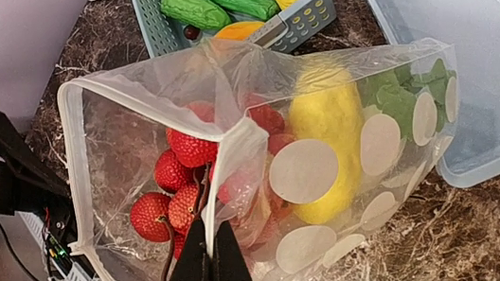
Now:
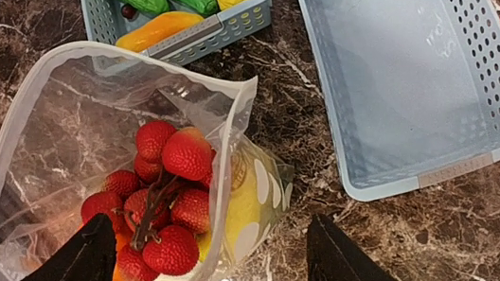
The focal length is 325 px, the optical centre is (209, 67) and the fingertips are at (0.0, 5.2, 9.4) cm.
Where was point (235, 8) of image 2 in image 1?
[295, 5]
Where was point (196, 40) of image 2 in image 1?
[262, 45]
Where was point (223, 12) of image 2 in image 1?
[284, 11]
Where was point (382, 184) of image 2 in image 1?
[483, 165]
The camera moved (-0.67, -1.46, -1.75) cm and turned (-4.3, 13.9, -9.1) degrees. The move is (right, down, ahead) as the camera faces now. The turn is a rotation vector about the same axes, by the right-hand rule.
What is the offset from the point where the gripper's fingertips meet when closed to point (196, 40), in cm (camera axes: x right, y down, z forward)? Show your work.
Match in image 1: (262, 45)
Lens distortion: small
Corrected for the turn = (262, 45) rotated by (4.3, -13.9, 9.1) degrees = (188, 23)
Parallax in y = 23 − 40 = -17 px
Pixels from centre = 23 − 67 = -44 px
Depth = (focal length × move down − pixels from centre × move ahead) / parallax = (325 × (-1.46) − (-44) × (-1.75)) / (-17) = (-474.5 − 77) / (-17) = -551.5 / (-17) = 32.4 cm
Right of the camera = (x − centre x) × depth / focal length = (196 − 209) × 32.4 / 325 = -1.3 cm
Down from the camera = (y − centre y) × depth / focal length = (40 − 67) × 32.4 / 325 = -2.7 cm
Offset = (right, down, depth) − fingertips = (-1.3, -2.7, 32.4) − (0.0, 5.2, 9.4) = (-1.3, -7.9, 23.0) cm
Is that point where the fingertips would close? no
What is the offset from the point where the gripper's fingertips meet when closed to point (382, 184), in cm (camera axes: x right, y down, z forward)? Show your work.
Match in image 1: (483, 165)
Lens distortion: too large to triangulate
Depth by eye ≈ 22.5 cm
Right of the camera ≈ 13.9 cm
Down from the camera ≈ 9.4 cm
Offset = (right, down, depth) − fingertips = (13.9, 9.4, 22.5) − (0.0, 5.2, 9.4) = (13.9, 4.2, 13.1) cm
Is that point where the fingertips would close? no
